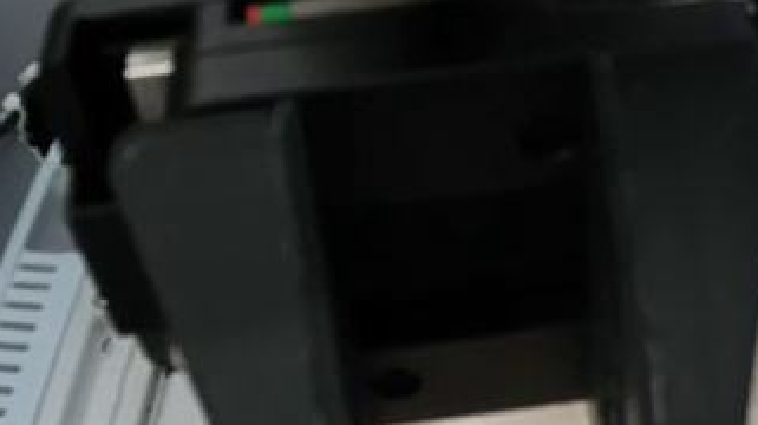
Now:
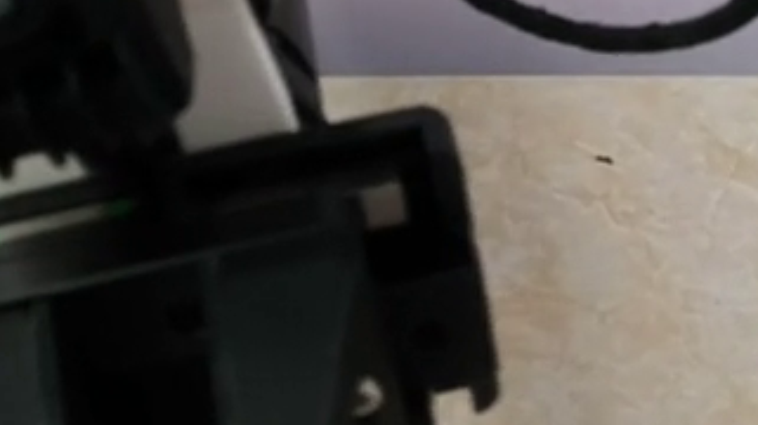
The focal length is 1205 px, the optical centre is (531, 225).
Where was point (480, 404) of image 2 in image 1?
moved
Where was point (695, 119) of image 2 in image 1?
out of view
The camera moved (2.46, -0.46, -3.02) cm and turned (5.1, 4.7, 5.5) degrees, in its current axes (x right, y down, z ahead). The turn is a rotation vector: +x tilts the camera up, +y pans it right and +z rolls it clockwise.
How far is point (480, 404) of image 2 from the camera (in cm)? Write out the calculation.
In image 1: it moved, so can't triangulate
Depth ≈ 21.7 cm
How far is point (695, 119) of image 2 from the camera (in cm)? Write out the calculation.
In image 1: out of view, so can't triangulate
Depth ≈ 73.3 cm
